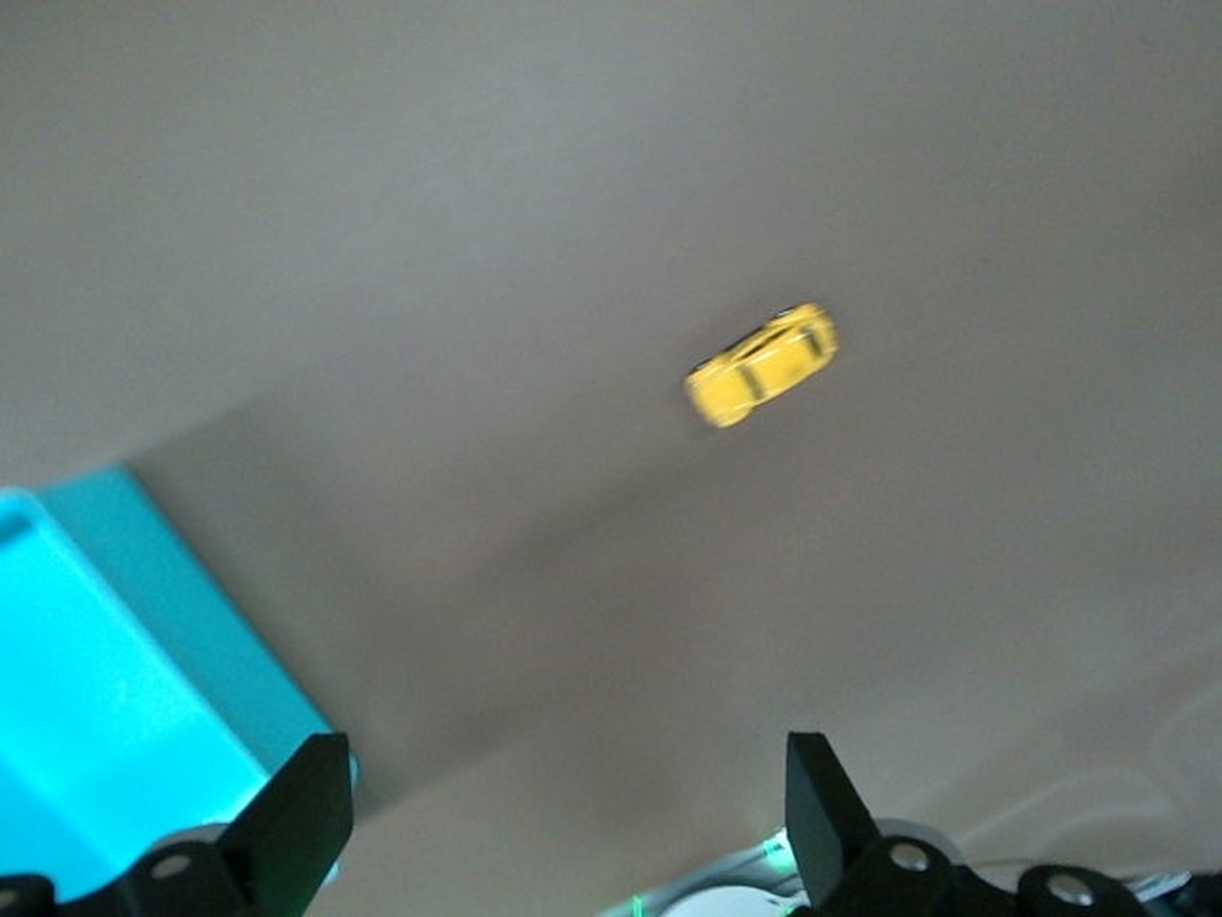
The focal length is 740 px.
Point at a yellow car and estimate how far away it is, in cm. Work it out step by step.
Pixel: (791, 344)
Endpoints: (697, 407), (830, 321)
Span in pixels = sqrt((830 - 697)**2 + (407 - 321)**2) = 158 px
Real span ~ 11.2 cm
Depth = focal length * real span / span in pixels = 740 * 11.2 / 158 = 52.5 cm
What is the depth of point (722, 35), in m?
0.472
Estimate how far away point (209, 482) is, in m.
0.527
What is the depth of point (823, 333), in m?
0.515
